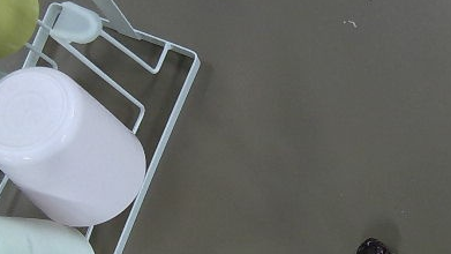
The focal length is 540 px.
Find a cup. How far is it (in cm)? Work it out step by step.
Location: (73, 158)
Edges: (19, 187), (101, 105)
Span in pixels = sqrt((101 - 19)^2 + (187 - 105)^2) = 116 px
Actual span: about 6.2 cm
Depth = focal length * actual span / span in pixels = 540 * 6.2 / 116 = 28.9 cm
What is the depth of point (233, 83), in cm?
43.2
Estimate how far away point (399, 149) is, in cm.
42.0
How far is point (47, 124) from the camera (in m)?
0.267
